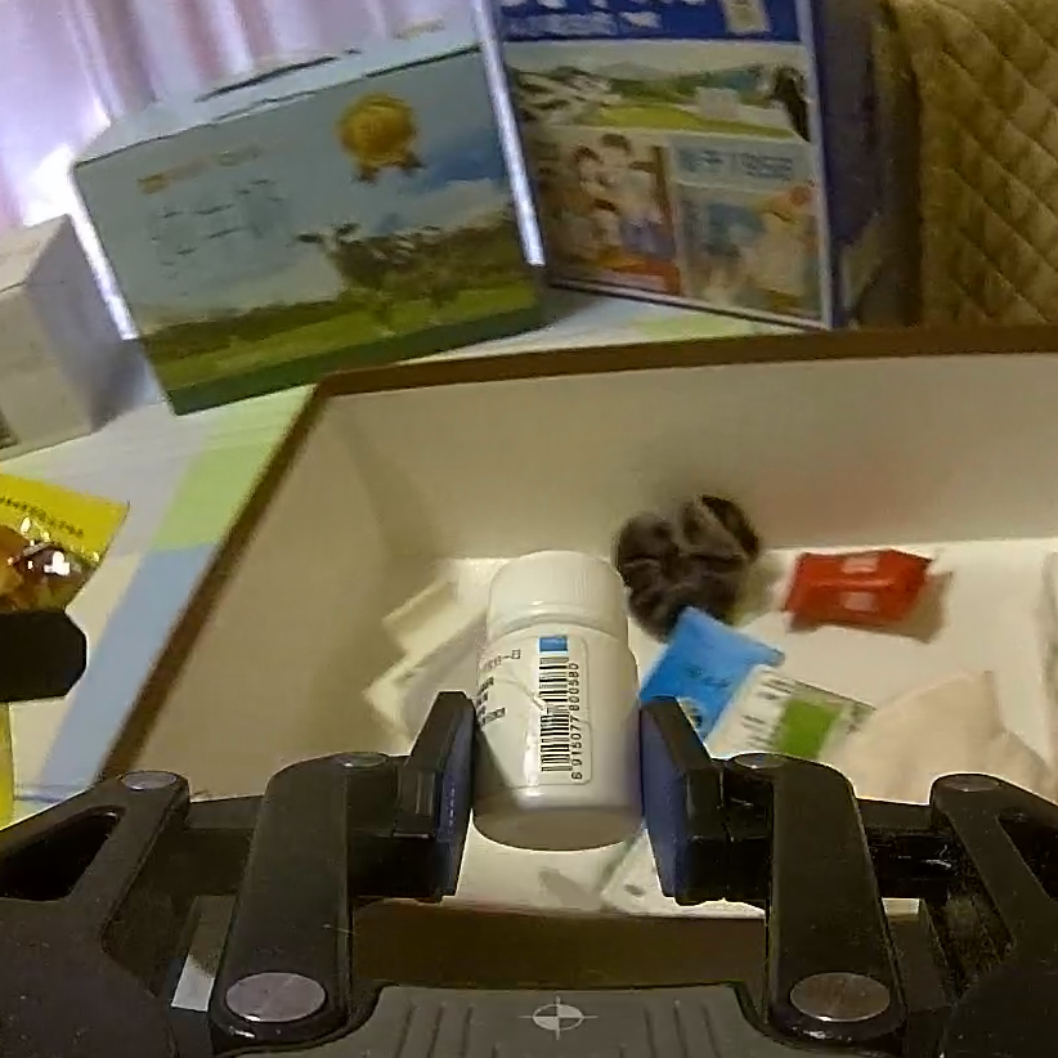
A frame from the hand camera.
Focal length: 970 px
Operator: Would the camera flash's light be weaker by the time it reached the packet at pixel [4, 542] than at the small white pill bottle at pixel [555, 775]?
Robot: yes
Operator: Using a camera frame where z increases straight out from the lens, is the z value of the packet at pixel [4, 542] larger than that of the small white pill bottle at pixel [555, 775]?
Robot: yes
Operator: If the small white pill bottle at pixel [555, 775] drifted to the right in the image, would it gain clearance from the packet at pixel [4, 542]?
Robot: yes
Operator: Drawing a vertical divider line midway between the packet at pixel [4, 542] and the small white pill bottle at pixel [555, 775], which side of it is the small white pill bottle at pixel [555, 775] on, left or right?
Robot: right
